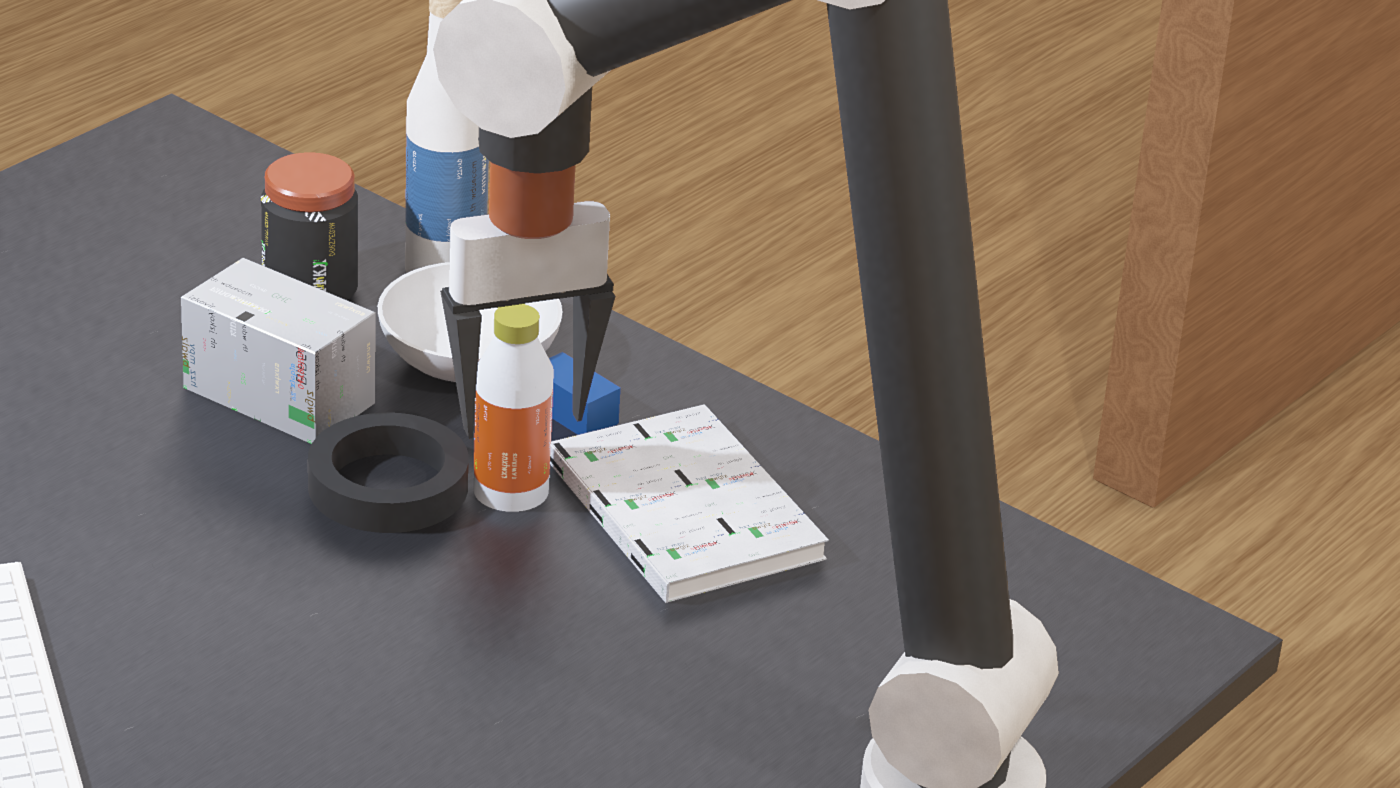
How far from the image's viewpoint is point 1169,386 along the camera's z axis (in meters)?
3.512

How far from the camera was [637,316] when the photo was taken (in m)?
3.855

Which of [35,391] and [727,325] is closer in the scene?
[35,391]

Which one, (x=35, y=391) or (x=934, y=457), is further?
(x=35, y=391)

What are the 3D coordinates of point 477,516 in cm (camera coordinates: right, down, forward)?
(-14.8, 8.2, 230.1)

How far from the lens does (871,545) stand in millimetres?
2299

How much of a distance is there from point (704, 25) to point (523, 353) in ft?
1.463

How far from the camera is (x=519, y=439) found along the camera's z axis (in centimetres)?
227.6

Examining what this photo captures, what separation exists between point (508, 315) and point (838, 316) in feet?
5.419

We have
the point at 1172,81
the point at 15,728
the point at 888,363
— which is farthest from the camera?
the point at 1172,81

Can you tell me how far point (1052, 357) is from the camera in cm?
383.2

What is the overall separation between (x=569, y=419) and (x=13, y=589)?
1.369ft

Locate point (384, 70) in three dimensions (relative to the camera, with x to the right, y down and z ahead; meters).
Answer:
(-0.394, -0.404, 4.304)

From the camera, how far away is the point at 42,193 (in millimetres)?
2621

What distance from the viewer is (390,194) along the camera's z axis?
404.9 centimetres

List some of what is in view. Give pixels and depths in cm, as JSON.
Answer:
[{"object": "box", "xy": [278, 349], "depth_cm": 233.6}, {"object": "book", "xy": [687, 502], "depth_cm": 230.0}]

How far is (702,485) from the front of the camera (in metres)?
2.318

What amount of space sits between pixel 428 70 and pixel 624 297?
143.5 cm
